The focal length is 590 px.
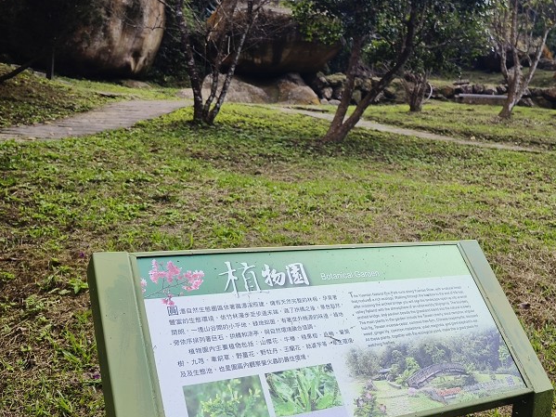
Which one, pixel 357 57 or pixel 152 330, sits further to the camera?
pixel 357 57

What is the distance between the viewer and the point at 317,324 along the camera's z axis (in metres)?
1.92

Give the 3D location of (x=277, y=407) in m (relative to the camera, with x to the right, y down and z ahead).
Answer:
(0.00, 0.58, 1.73)

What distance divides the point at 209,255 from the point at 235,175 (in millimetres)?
5258

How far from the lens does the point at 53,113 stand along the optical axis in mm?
10165

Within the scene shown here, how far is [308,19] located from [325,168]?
3.70 meters

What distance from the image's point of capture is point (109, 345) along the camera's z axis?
1729 mm

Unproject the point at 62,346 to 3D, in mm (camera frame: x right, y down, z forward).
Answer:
(-1190, 772, 3431)

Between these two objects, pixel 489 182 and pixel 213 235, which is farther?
pixel 489 182

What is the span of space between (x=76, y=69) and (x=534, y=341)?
14.3m

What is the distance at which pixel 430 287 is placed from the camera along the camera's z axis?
2.17 m

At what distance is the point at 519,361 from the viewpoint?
2027mm

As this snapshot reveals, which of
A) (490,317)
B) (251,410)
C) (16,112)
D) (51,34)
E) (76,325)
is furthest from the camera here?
(51,34)

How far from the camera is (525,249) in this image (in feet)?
16.6

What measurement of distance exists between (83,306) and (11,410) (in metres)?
0.91

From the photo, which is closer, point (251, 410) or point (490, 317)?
point (251, 410)

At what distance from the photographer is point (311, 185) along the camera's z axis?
22.8 ft

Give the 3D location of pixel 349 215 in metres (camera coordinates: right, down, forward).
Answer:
(0.71, 0.07, 5.75)

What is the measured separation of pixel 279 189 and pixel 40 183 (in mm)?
2393

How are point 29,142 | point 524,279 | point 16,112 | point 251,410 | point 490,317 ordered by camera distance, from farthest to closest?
point 16,112, point 29,142, point 524,279, point 490,317, point 251,410

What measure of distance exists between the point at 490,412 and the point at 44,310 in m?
2.70

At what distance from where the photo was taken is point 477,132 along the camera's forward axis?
12.9 metres

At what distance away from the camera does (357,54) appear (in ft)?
35.8
